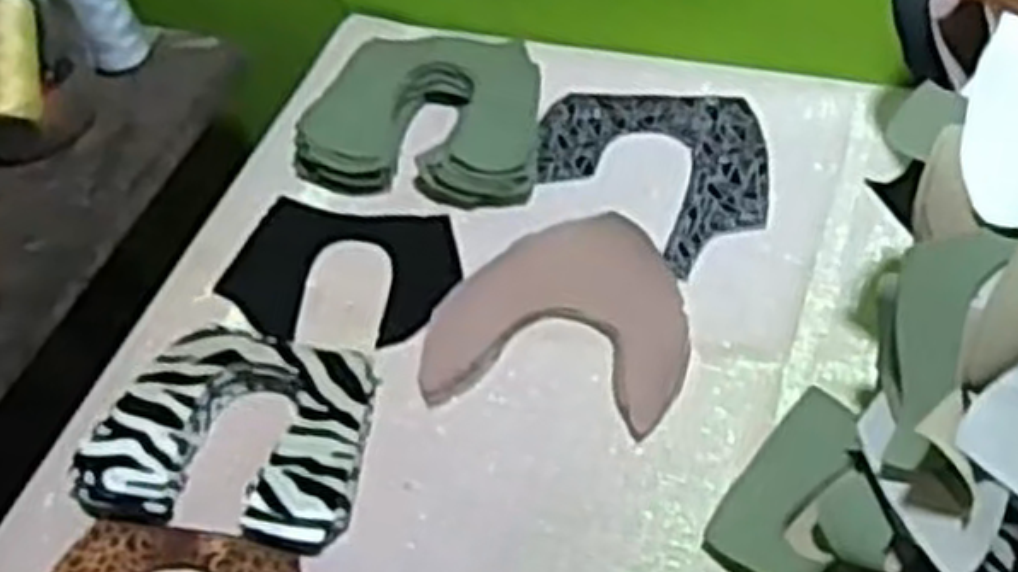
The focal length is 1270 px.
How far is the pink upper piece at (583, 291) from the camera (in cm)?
82.6
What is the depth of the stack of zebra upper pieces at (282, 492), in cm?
76.6
